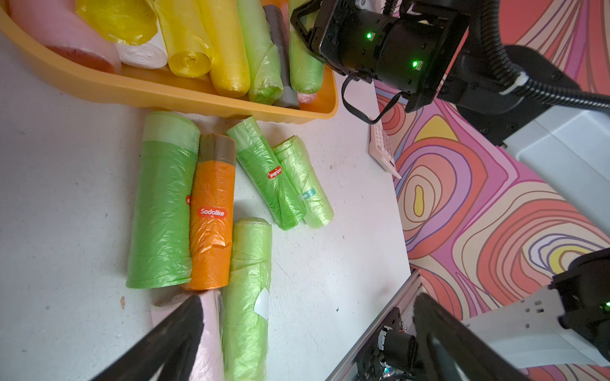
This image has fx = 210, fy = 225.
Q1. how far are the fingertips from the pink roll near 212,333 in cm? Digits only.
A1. 15

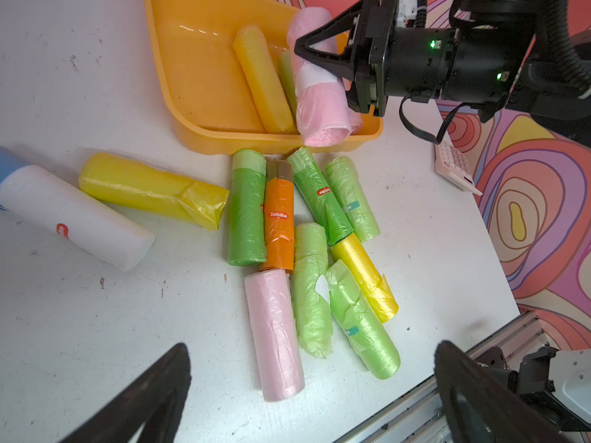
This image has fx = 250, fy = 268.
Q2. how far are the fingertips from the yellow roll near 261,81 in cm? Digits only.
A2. 39

